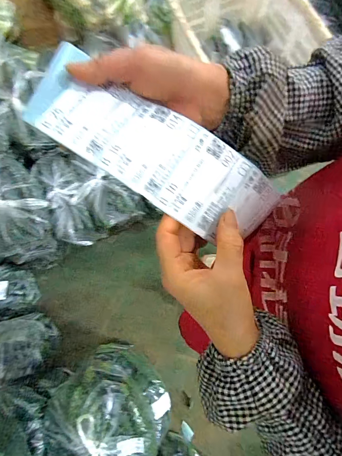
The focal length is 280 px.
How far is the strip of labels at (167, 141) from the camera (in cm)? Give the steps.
Opposite edges: (42, 77), (262, 223)
True span: about 21.1 cm
Apparent span = sqrt((262 - 42)^2 + (223 - 77)^2) = 264 px
Depth = focal length * true span / apparent span = 280 * 21.1 / 264 = 22.4 cm
